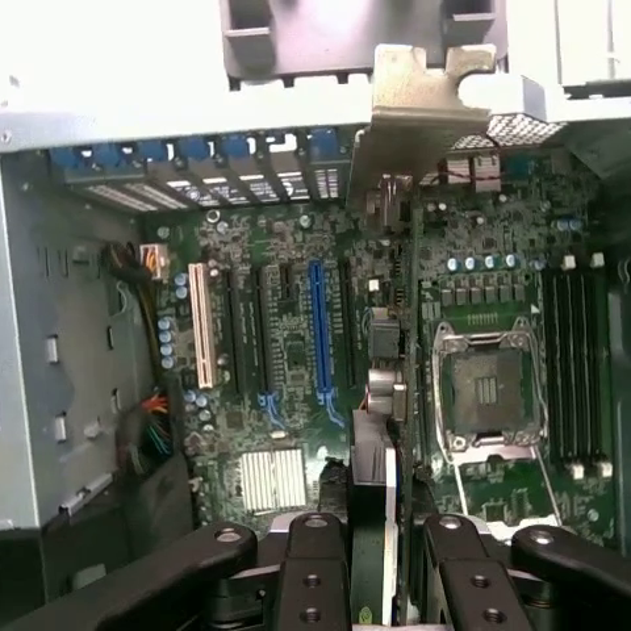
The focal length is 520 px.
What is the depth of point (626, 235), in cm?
34.1
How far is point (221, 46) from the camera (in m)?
0.374
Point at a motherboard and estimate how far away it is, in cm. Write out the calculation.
Position in the image: (287, 309)
Opposite edges: (181, 385), (607, 345)
Apparent size = sqrt((607 - 181)**2 + (385 - 345)**2) = 428 px
Actual size ~ 30.6 cm
Distance from the camera = focal length * actual size / apparent size = 520 * 30.6 / 428 = 37.2 cm
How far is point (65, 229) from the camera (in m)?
0.267
